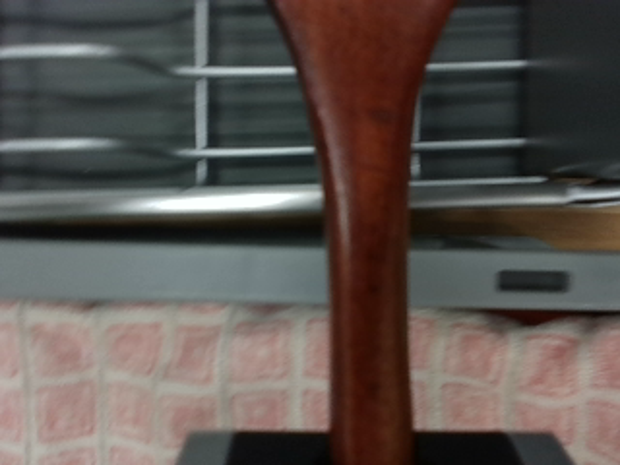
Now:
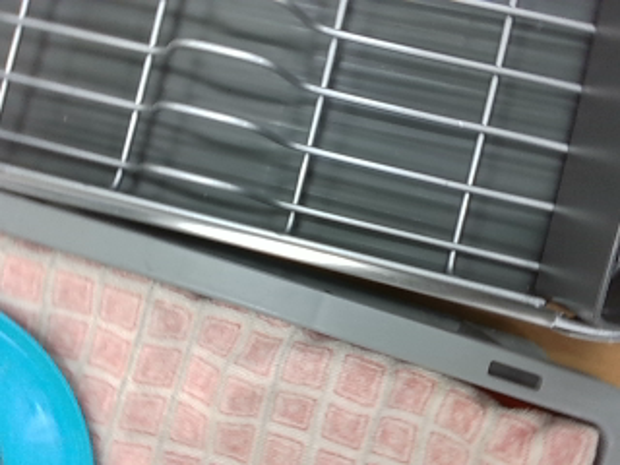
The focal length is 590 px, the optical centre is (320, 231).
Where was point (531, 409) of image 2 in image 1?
[563, 318]
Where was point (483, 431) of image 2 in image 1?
[509, 364]
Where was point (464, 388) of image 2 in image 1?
[470, 317]
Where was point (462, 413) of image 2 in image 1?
[476, 350]
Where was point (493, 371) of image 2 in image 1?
[503, 284]
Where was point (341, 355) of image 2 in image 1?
[303, 323]
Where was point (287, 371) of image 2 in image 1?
[236, 366]
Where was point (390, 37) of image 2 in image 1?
out of view
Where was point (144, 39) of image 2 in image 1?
out of view
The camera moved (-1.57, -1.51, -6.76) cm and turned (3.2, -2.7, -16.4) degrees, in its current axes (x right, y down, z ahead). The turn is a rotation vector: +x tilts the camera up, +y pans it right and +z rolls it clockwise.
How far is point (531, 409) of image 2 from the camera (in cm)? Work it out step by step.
Match in image 1: (563, 318)
Lens distortion: small
Corrected for the turn = (563, 318) rotated by (-3.2, 2.7, 16.4) degrees = (559, 425)
Parallax in x = 559 − 531 = 28 px
Pixels from centre = 559 − 320 = 239 px
Depth = (focal length × move right − pixels from centre × move ahead) ÷ parallax = (590 × (-1.57) − 239 × (-6.76)) ÷ 28 = (-926.3 − (-1615.64)) ÷ 28 = 689.34 ÷ 28 = 24.6 cm
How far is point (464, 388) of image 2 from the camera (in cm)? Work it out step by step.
Match in image 1: (470, 317)
Lens distortion: small
Corrected for the turn = (470, 317) rotated by (-3.2, 2.7, 16.4) degrees = (466, 396)
Parallax in y = 396 − 388 = 8 px, too small to triangulate
Depth ≈ 24.4 cm
